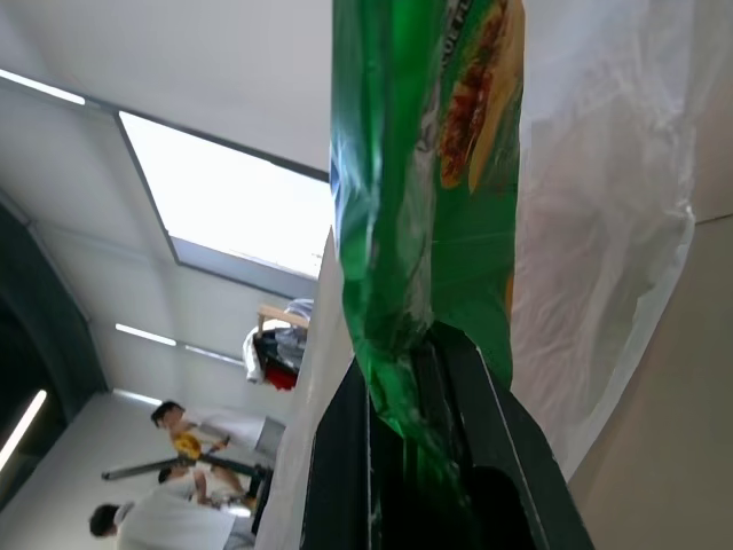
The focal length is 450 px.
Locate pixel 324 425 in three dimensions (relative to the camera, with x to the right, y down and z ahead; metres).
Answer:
(-0.006, 0.023, 0.070)

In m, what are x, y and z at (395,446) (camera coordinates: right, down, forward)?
(0.005, 0.025, 0.066)

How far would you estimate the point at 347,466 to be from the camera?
6.3cm

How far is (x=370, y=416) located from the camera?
0.068 meters

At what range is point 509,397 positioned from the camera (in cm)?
7.0

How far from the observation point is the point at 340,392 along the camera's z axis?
2.92 inches

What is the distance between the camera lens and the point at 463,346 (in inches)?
3.03

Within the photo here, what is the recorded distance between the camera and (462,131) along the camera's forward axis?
0.113 meters

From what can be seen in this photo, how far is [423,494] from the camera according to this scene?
6.5 cm

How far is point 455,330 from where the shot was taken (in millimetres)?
81

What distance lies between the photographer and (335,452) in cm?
6.5
